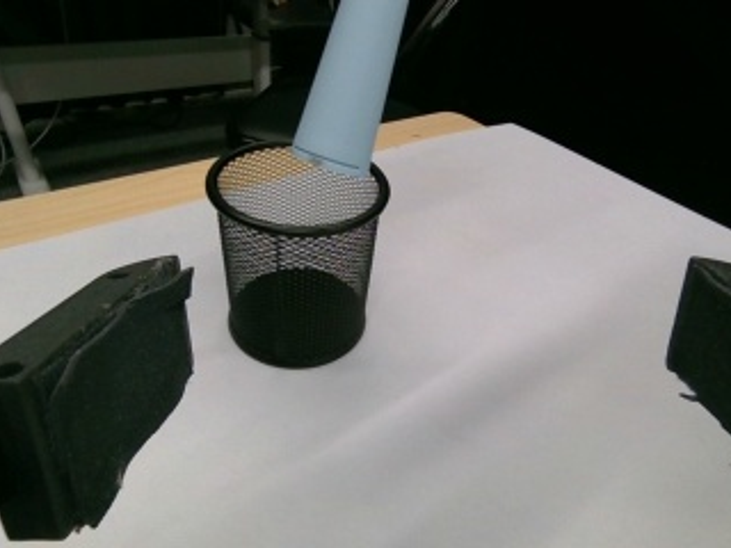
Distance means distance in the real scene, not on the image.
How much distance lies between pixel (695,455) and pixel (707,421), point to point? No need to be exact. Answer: 30 mm or so.
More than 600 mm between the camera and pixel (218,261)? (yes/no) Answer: No
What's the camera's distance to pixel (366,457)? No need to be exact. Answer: About 244 mm from the camera.
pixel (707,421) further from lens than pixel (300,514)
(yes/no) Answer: Yes
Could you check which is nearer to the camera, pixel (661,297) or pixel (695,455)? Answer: Looks like pixel (695,455).
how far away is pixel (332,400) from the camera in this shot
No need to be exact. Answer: The depth is 268 mm.
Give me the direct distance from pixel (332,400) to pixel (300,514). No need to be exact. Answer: It's about 63 mm.
